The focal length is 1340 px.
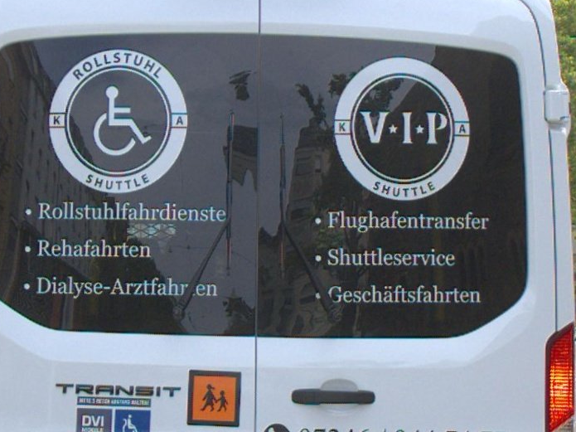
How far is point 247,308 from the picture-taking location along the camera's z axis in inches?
151

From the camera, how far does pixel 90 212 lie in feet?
12.3

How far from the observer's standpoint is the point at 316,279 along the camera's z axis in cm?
378

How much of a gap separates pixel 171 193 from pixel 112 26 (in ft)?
1.62

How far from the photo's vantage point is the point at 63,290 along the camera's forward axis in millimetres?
3711

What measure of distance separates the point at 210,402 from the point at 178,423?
0.35 ft

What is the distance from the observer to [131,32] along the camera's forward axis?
12.7ft

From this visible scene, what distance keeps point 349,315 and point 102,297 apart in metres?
0.69

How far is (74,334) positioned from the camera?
3717 millimetres

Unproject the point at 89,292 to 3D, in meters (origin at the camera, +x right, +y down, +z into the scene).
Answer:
(-0.56, 0.20, 3.73)

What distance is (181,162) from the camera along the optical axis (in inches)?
150

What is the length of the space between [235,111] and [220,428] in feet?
2.86

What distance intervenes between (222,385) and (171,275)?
0.33 metres

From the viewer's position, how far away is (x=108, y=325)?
377 centimetres

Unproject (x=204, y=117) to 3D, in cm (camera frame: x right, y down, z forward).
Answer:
(-24, -27, 389)

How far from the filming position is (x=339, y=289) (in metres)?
3.72

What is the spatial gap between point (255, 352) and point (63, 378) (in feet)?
1.79

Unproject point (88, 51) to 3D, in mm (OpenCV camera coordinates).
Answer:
(-569, -443, 3806)
